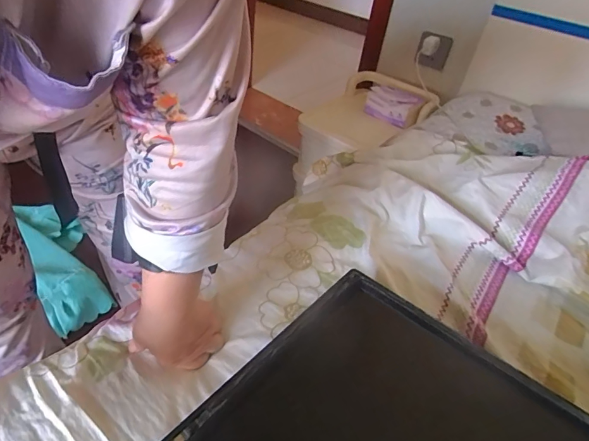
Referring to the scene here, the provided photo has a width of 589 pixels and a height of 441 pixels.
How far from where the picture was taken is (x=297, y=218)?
65.6 cm

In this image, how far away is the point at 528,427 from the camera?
0.39 metres

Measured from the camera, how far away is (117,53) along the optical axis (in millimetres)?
221

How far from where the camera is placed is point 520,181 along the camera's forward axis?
713 millimetres

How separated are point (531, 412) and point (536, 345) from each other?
17.3 cm

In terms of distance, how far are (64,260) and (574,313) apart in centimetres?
112.0

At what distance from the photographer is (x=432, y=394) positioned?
1.443 ft

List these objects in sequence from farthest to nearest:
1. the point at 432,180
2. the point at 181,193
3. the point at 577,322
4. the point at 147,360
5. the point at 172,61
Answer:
the point at 432,180 > the point at 577,322 > the point at 147,360 > the point at 181,193 > the point at 172,61

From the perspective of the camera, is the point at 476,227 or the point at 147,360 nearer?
the point at 147,360

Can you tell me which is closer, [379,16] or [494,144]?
[494,144]

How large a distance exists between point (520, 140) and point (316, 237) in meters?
0.58

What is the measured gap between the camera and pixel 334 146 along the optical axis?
3.424ft

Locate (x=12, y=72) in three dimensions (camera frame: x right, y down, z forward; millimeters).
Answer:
(-167, -88, 218)

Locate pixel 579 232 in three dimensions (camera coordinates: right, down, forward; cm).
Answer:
(44.4, 1.8, 66.4)

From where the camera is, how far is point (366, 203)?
0.67 meters

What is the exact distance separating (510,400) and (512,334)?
0.527 ft

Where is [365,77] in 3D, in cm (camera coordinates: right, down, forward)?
(22.6, -45.9, 127.0)

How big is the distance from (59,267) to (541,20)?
133.8 cm

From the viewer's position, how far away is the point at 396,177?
681 millimetres

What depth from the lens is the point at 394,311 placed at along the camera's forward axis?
0.47 meters

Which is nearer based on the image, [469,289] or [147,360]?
[147,360]

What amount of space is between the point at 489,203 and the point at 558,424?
15.12 inches

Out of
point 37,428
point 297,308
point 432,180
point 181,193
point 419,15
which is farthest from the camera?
point 419,15
